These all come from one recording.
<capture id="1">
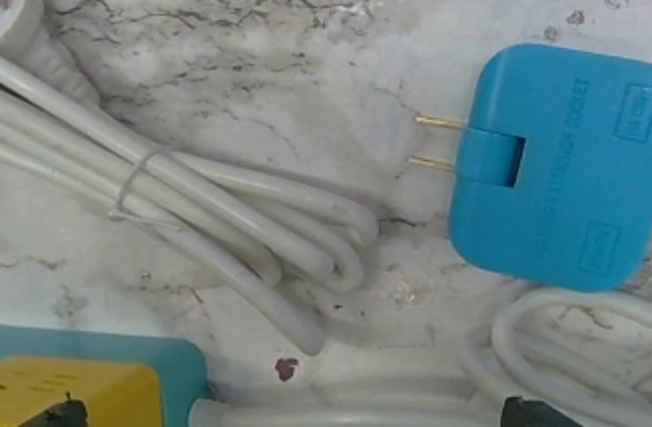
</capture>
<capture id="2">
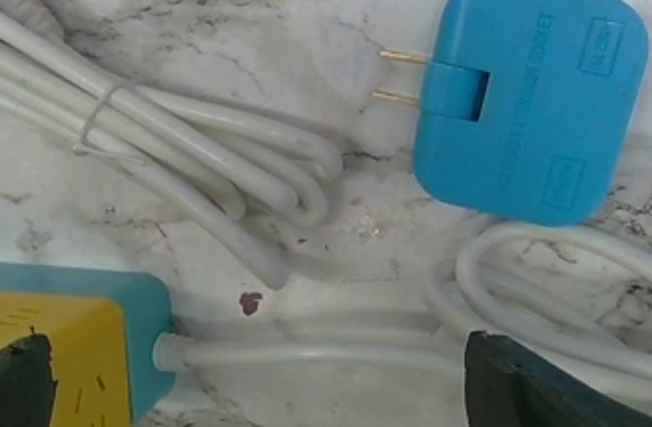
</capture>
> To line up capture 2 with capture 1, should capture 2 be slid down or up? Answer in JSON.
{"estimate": "down"}
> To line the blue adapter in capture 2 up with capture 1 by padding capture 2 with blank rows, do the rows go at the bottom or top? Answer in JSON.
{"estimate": "top"}
